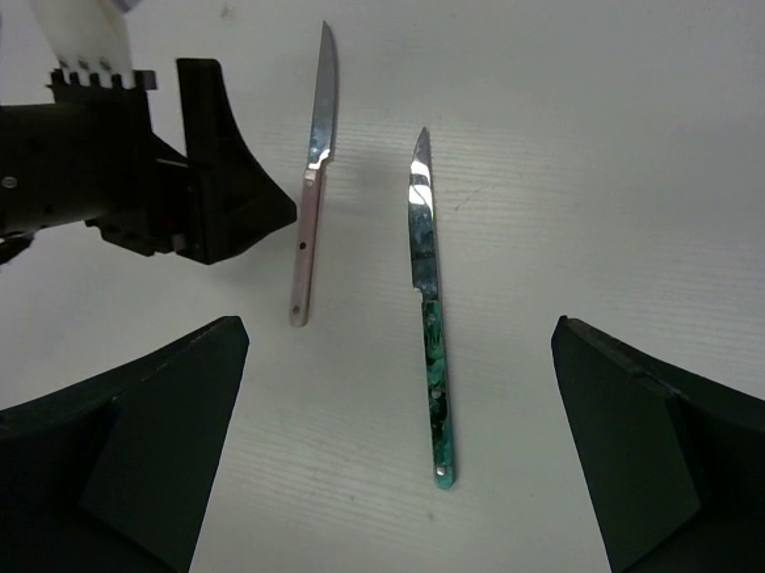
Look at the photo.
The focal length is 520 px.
> If the picture were flipped upside down, would the riveted teal handle be above the teal-handled knife located at (421, 205)?
yes
> Scanning the photo from top to bottom, do you reach the pink-handled knife located at (323, 133) before the riveted teal handle?
yes
